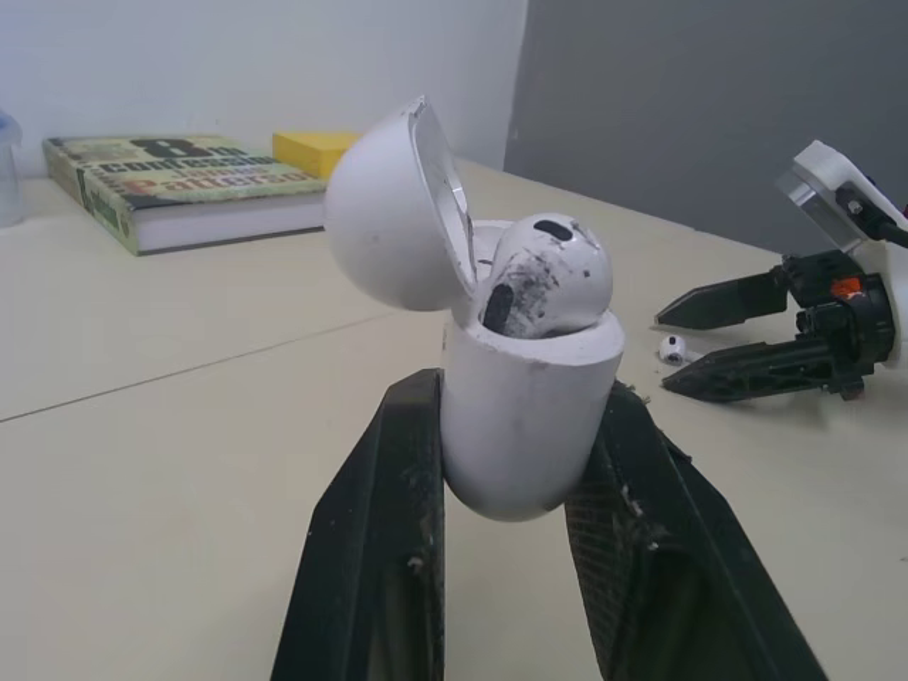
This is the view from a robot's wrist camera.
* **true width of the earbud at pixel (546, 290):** 14mm
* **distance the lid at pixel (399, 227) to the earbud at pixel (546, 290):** 18mm
